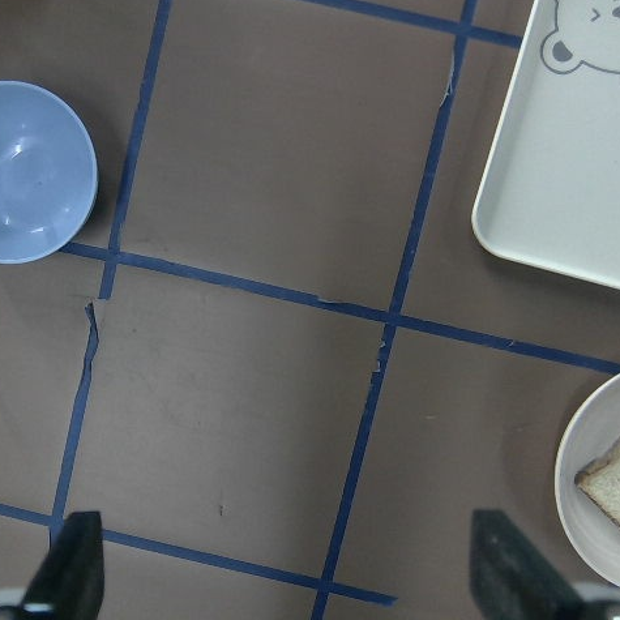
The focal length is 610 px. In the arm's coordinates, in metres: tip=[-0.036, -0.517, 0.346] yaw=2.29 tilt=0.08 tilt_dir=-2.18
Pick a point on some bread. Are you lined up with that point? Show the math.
Bread: pixel (612, 479)
Where the gripper would land: (261, 363)
Gap right in the image ≈ 0.282 m
Gap up in the image ≈ -0.097 m
Image right, in the arm's axes = (cos(yaw), sin(yaw)) = (cos(2.29), sin(2.29)) = (-0.659, 0.752)
Image up, in the arm's axes = (-sin(yaw), cos(yaw)) = (-0.752, -0.659)
Move = gap right × image right + gap up × image up = 0.282 × (-0.659, 0.752) + (-0.097) × (-0.752, -0.659) = (-0.113, 0.276) m
Target = tip + move = (-0.036, -0.517) + (-0.113, 0.276) = (-0.149, -0.241) m
Length of the move = √((-0.113)² + 0.276²) = 0.298 m
Lined up (within 0.02 m)? 0.298 ≥ 0.02, so no
